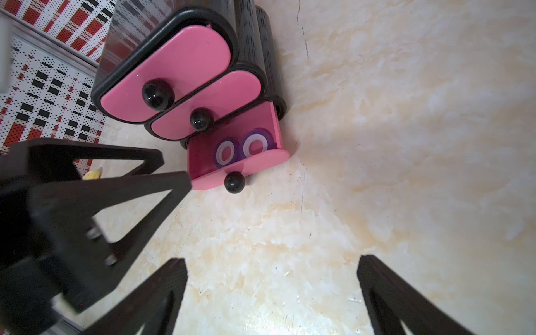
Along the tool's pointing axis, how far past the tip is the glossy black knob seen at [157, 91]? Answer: Approximately 0.143 meters.
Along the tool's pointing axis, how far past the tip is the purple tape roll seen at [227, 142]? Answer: Approximately 0.238 meters.
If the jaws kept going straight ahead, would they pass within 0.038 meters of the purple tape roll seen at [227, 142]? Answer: no
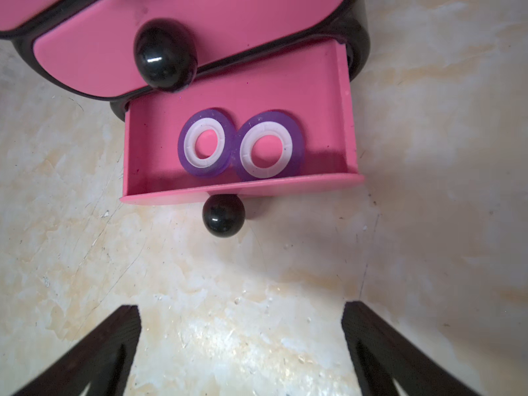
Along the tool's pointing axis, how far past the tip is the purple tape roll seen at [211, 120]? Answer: Approximately 0.130 meters.
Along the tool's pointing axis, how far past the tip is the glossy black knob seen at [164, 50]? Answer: Approximately 0.063 meters.
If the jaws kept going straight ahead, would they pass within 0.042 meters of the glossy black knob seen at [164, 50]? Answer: no
